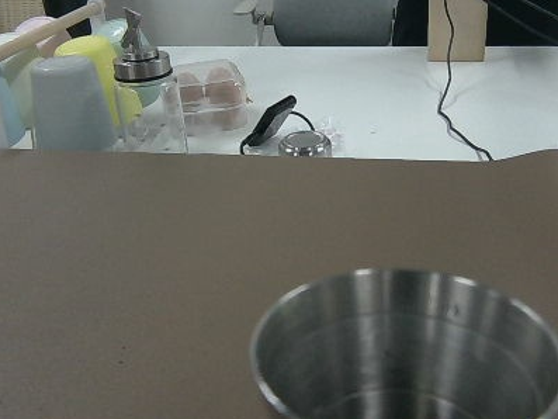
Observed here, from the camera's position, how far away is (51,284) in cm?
40.8

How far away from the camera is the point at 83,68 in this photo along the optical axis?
61.1cm

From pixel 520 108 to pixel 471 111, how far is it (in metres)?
0.068

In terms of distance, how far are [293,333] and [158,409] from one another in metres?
0.125

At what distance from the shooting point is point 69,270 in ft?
1.377

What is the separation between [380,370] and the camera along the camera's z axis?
221 mm

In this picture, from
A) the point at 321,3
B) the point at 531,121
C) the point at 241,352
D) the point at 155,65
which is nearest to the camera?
the point at 241,352

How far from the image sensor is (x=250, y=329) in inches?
13.96

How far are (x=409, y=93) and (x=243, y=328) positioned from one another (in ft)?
2.193

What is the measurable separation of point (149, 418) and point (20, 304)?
0.130 metres

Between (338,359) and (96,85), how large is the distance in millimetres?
474

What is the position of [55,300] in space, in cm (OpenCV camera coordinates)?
(-12.8, 5.2, 39.3)

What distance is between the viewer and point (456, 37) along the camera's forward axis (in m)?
1.030

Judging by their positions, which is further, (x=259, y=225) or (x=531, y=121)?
(x=531, y=121)

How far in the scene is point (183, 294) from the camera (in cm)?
38.7

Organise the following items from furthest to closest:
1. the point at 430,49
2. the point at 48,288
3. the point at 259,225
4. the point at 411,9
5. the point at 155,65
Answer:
the point at 411,9 > the point at 430,49 > the point at 155,65 > the point at 259,225 > the point at 48,288

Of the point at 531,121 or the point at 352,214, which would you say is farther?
the point at 531,121

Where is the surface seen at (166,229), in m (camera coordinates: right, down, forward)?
(-0.076, 0.013, 0.452)

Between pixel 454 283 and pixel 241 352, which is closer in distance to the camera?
pixel 454 283

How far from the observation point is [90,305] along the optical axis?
386 millimetres

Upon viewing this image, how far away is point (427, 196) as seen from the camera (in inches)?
18.19

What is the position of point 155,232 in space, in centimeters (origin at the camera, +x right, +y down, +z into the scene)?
(-8.3, 1.5, 45.0)

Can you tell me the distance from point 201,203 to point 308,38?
1781 mm
